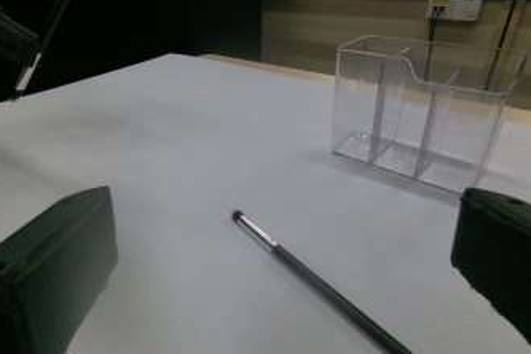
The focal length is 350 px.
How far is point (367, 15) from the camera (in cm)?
141.4
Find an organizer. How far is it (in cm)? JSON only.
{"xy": [421, 91], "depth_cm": 25.8}
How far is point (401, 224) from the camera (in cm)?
25.2
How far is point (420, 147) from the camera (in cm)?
27.9
